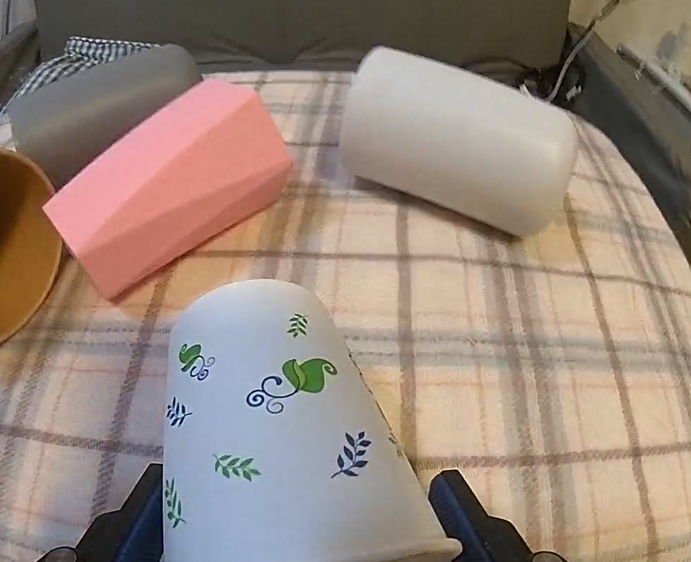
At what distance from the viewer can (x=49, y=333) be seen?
158mm

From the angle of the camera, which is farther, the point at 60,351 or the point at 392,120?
the point at 392,120

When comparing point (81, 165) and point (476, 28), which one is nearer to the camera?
point (81, 165)

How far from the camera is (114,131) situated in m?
0.186

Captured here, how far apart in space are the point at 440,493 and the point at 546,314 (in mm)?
117

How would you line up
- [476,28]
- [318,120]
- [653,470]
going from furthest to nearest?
1. [476,28]
2. [318,120]
3. [653,470]

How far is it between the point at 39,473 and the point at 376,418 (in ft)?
0.415

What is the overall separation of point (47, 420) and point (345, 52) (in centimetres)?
86.0

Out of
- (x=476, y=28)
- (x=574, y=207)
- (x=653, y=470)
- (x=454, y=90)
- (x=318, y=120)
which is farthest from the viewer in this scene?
(x=476, y=28)

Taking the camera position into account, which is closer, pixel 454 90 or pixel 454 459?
pixel 454 459

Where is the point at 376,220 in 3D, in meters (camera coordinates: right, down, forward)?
(0.015, -0.029, 0.211)

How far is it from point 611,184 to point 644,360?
5.82 inches

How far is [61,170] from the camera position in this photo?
179 millimetres

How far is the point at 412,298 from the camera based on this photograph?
181 mm

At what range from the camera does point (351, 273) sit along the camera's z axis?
0.188 metres

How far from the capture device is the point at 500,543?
0.073m

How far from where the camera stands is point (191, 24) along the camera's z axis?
0.754m

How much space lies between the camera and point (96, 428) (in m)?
0.133

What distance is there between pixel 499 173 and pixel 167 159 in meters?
0.135

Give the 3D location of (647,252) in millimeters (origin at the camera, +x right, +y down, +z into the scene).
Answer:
(186, -26, 222)

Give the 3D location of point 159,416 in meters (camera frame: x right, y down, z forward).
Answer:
(-0.066, 0.047, 0.139)

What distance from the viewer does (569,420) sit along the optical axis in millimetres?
149

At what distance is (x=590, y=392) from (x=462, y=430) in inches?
2.51
